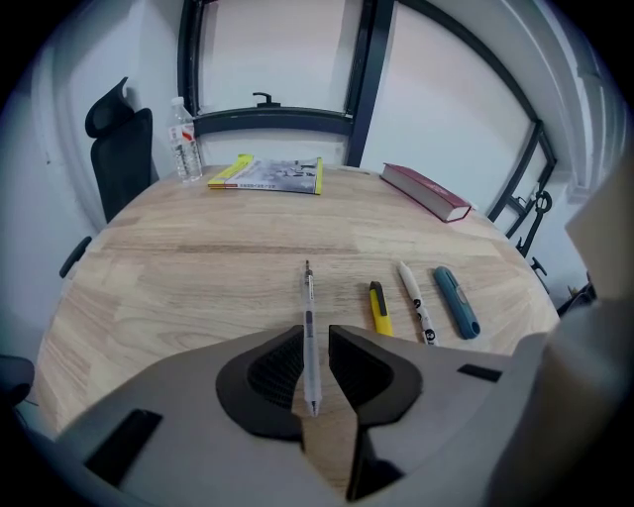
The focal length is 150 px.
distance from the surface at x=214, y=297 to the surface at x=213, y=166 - 52cm.
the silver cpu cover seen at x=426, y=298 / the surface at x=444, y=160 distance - Silver cpu cover not found.
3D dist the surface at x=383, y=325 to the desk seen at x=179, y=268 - 24cm.
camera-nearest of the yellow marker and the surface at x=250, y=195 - The yellow marker.
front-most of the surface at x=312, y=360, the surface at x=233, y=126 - The surface at x=312, y=360.
